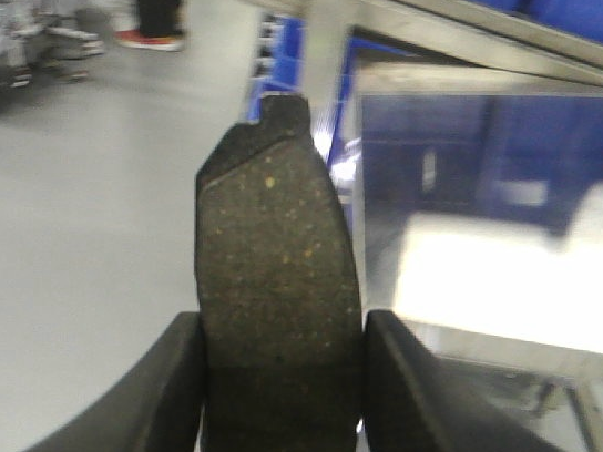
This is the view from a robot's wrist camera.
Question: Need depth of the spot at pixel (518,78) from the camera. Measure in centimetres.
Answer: Roughly 82.0 cm from the viewpoint.

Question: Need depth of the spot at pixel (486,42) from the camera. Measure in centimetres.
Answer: Roughly 82.7 cm from the viewpoint.

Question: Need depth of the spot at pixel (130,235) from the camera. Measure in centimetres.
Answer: Roughly 165.4 cm from the viewpoint.

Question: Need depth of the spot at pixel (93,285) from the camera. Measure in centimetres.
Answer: Roughly 148.9 cm from the viewpoint.

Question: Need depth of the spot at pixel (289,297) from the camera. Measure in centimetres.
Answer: Roughly 11.2 cm from the viewpoint.

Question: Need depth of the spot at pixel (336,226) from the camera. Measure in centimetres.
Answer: Roughly 11.3 cm from the viewpoint.

